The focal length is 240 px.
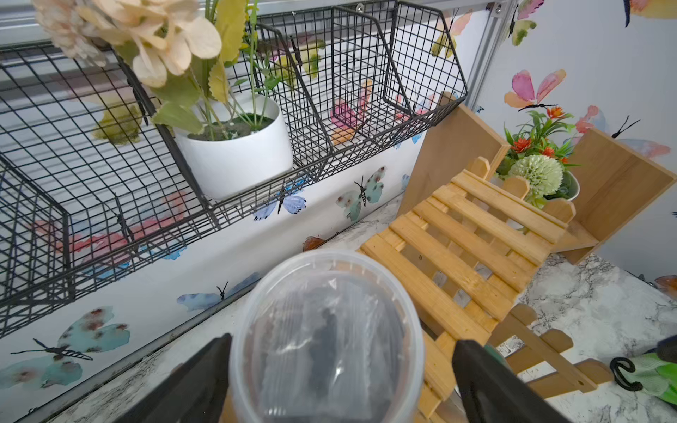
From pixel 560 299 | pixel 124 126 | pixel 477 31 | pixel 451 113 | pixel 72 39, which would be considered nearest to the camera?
pixel 72 39

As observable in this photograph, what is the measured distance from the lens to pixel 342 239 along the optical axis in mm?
549

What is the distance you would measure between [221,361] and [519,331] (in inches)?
13.28

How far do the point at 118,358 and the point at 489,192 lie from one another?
584 mm

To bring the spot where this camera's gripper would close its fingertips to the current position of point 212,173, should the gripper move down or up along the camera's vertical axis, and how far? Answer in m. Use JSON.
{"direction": "up", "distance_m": 0.081}

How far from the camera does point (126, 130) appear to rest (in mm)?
245

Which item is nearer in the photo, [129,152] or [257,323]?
[257,323]

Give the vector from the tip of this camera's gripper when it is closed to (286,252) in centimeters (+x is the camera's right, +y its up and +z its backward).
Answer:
(-11.9, -2.4, -41.1)

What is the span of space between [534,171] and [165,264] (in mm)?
562

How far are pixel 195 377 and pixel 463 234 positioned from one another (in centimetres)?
19.5

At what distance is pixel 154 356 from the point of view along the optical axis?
15.09 inches

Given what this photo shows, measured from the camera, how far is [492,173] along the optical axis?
27.9cm

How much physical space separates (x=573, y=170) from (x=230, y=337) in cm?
67.4

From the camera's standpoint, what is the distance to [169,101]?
15.0cm

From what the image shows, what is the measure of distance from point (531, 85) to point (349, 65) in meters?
0.486

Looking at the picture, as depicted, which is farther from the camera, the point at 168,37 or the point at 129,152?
the point at 129,152

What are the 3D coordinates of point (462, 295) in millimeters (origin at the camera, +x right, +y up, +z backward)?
(93, -58, -183)

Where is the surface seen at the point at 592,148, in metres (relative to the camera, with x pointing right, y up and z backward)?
(0.482, 0.121, -0.454)

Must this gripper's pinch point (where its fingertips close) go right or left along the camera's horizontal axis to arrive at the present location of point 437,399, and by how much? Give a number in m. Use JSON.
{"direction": "right", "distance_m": 0.051}

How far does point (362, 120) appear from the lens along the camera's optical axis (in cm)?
41.9

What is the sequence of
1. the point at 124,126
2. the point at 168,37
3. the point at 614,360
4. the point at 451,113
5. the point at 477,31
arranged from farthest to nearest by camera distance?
1. the point at 477,31
2. the point at 614,360
3. the point at 451,113
4. the point at 124,126
5. the point at 168,37

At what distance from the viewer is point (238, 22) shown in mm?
168

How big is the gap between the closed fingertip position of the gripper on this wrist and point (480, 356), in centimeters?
5.0

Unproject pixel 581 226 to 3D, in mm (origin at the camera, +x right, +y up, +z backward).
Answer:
(496, -20, -490)

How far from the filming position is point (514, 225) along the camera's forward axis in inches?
8.49

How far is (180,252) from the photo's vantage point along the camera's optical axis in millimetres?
363
